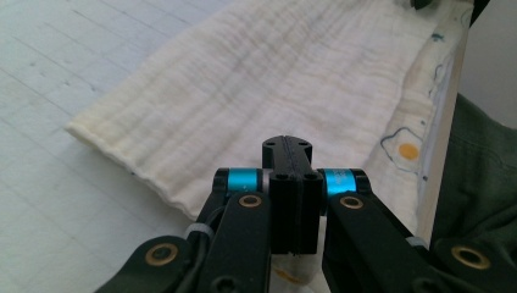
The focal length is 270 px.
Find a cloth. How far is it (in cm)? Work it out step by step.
Pixel: (274, 73)
Endpoints: (113, 89), (450, 120)
Apparent span = sqrt((450 - 113)^2 + (120 - 89)^2) = 338 px
Real span ≈ 19.8 cm
Depth = focal length * real span / apparent span = 270 * 19.8 / 338 = 15.8 cm
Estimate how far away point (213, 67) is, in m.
0.156
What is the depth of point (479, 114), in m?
0.271
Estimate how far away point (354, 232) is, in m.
0.061
